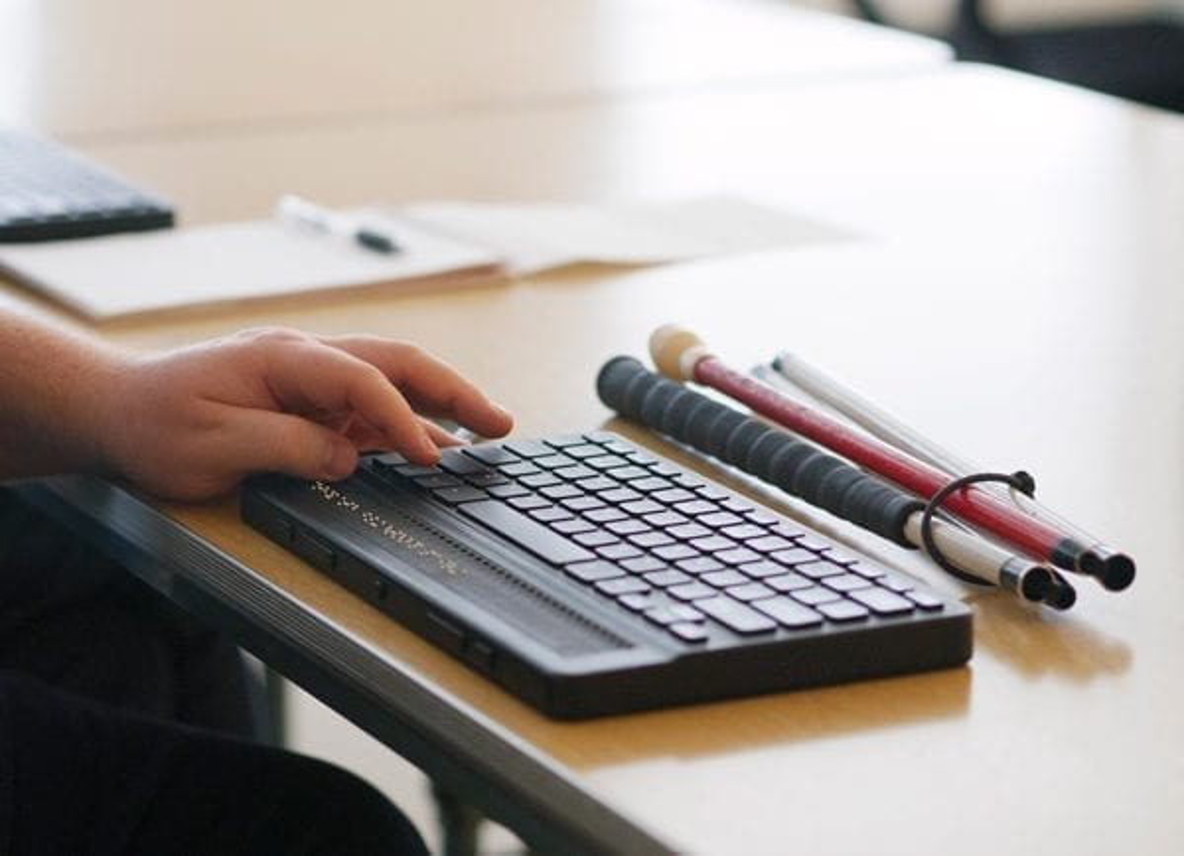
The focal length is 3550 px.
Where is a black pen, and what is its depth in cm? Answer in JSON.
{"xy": [334, 223], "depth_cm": 224.7}
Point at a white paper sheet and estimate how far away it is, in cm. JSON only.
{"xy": [618, 231], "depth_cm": 224.9}
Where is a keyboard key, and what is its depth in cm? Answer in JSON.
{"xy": [525, 531], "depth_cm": 155.1}
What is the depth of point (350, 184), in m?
2.43
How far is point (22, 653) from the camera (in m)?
2.06
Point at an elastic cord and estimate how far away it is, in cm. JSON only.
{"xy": [946, 494], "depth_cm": 158.4}
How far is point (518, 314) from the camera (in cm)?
205.1
